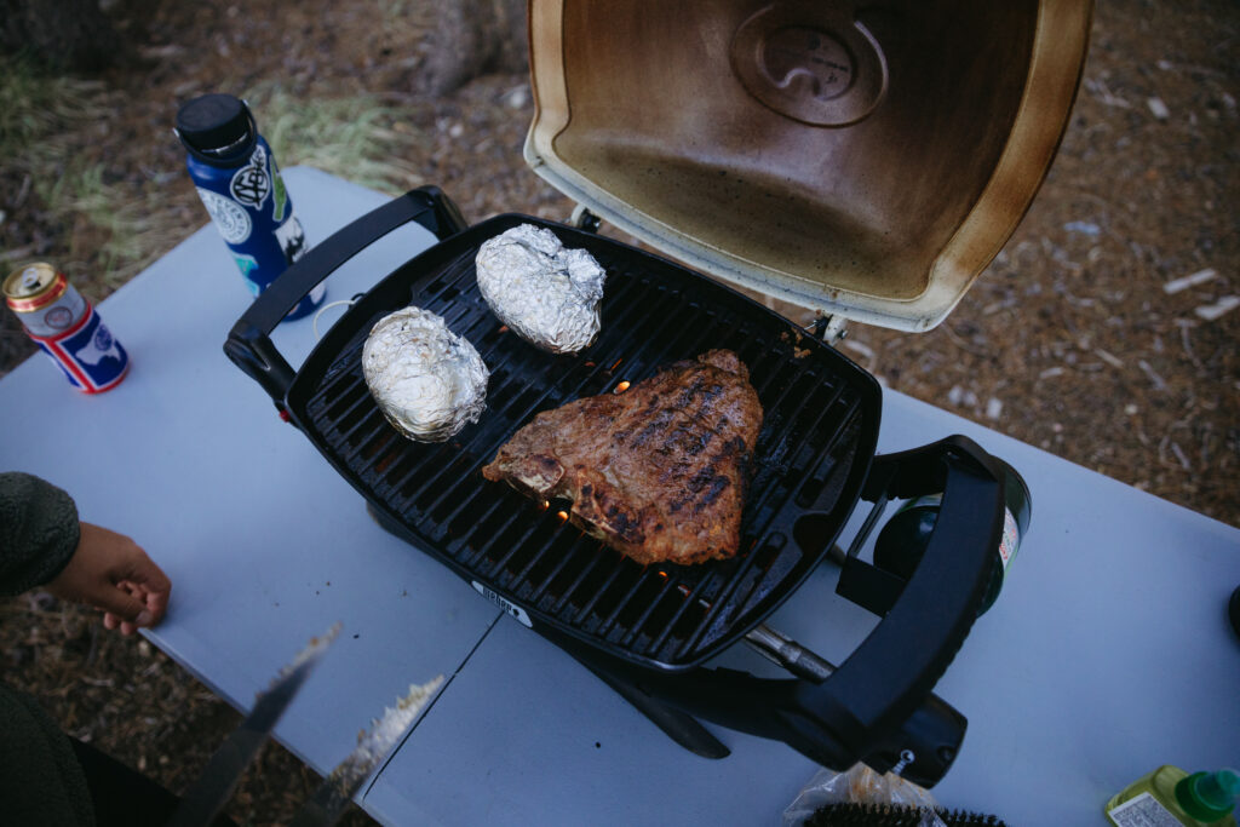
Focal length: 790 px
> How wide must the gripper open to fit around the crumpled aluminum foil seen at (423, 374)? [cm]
9.1 centimeters
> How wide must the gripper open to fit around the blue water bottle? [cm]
8.2 centimeters
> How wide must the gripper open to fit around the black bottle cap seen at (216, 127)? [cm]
6.9 centimeters
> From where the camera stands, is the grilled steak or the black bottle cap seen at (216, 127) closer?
the grilled steak
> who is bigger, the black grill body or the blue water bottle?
the black grill body
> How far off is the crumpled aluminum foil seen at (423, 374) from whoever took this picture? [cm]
62.7 centimeters
